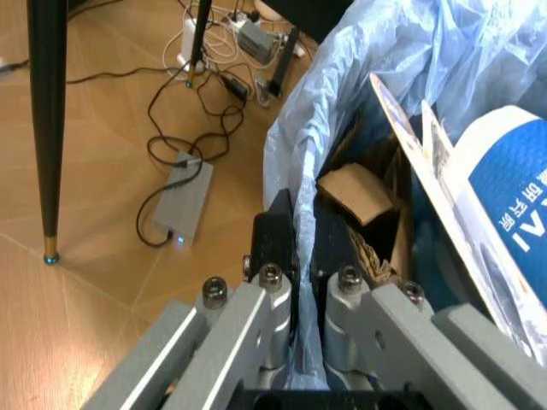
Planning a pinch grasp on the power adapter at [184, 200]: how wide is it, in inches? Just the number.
5.1
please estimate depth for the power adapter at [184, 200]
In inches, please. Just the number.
36.9
